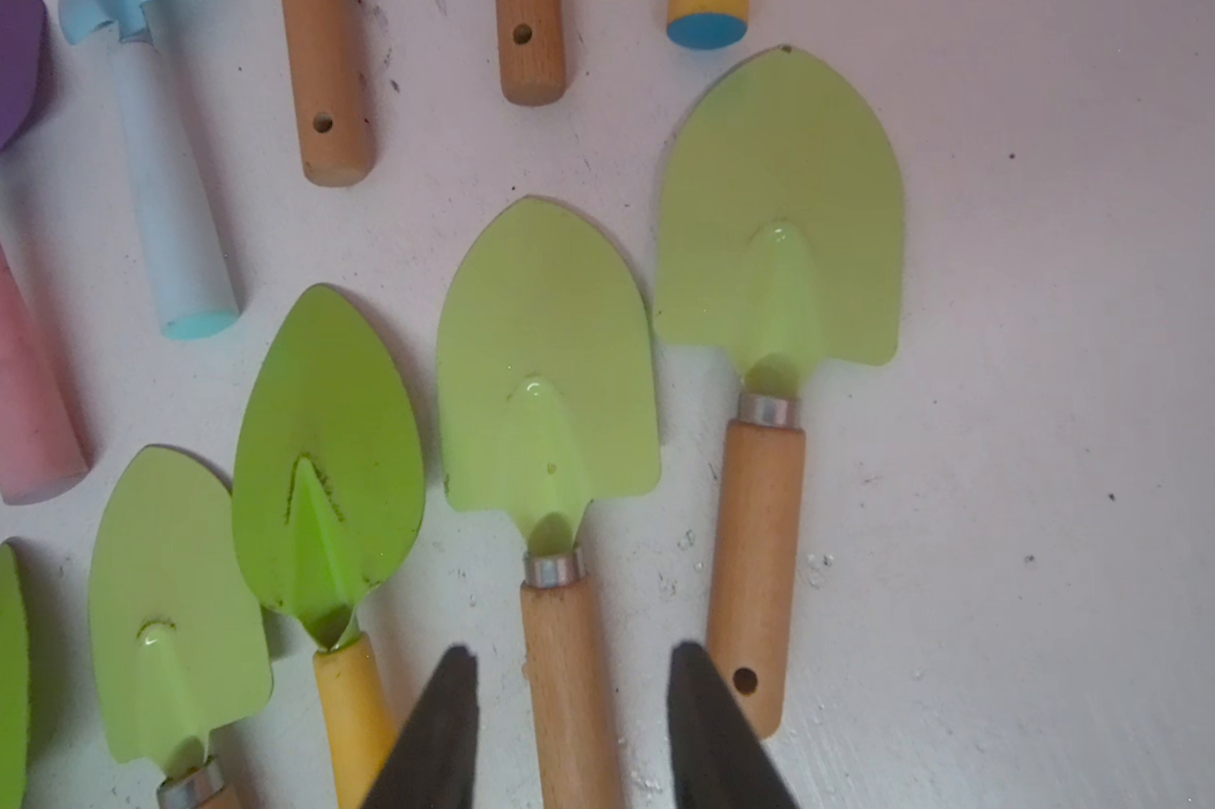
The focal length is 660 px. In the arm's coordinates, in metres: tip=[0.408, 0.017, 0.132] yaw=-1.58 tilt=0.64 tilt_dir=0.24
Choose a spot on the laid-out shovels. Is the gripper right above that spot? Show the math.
Laid-out shovels: at (546, 373)
Spot straight below the gripper: (643, 538)
Error right in the picture ≈ -0.030 m
Error up in the picture ≈ 0.050 m
Picture right, in the arm's axes = (cos(yaw), sin(yaw)) = (cos(-1.58), sin(-1.58)) = (-0.009, -1.000)
Picture up, in the arm's axes = (-sin(yaw), cos(yaw)) = (1.000, -0.009)
Move = error right × picture right + error up × picture up = -0.030 × (-0.009, -1.000) + 0.050 × (1.000, -0.009) = (0.050, 0.030) m
Target = tip + move = (0.408, 0.017) + (0.050, 0.030) = (0.458, 0.047) m
Distance to move = √(0.050² + 0.030²) = 0.058 m
Lined up (within 0.02 m)? 0.058 ≥ 0.02, so no
